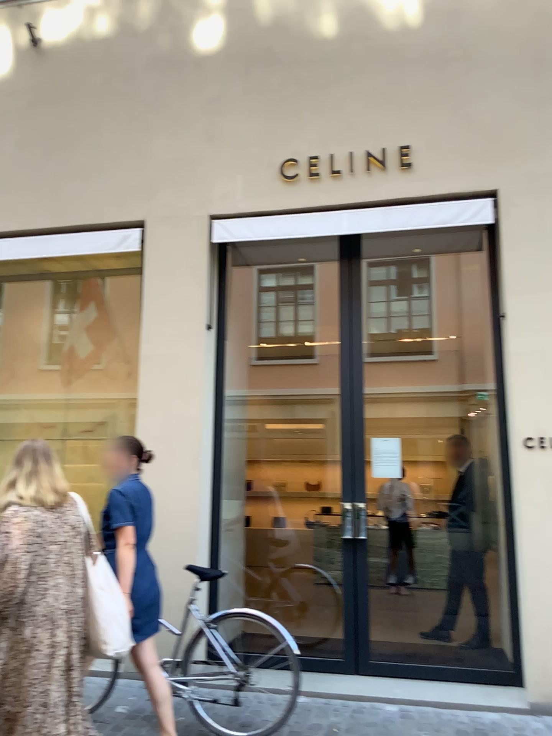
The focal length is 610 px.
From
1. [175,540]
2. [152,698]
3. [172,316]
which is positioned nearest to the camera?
[152,698]

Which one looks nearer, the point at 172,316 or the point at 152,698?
the point at 152,698

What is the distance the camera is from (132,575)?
119 inches

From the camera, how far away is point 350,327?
4.80 meters

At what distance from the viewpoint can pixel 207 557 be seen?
4.51 m

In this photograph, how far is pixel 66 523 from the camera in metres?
2.60

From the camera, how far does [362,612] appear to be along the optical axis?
4.45 m

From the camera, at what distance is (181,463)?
462 cm

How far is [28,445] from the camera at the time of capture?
2682 mm

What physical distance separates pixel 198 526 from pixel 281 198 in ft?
8.70

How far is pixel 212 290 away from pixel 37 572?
287cm

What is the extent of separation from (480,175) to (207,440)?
2.92 metres

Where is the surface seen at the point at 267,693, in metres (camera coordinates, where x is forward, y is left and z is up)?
(4.06, 0.06, -2.17)

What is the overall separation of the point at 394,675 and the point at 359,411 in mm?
1864

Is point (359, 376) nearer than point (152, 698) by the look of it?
No

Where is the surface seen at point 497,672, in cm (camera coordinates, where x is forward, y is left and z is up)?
(411, -148, -206)

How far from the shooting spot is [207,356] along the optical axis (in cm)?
477

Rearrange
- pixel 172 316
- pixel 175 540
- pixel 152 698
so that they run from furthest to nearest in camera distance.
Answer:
pixel 172 316 > pixel 175 540 > pixel 152 698

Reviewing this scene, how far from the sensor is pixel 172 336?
4.82m

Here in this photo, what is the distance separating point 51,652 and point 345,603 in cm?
252

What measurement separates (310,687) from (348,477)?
4.76 ft

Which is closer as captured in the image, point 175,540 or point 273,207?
point 175,540

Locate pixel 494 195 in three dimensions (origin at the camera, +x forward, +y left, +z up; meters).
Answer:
(4.52, -1.60, 1.26)
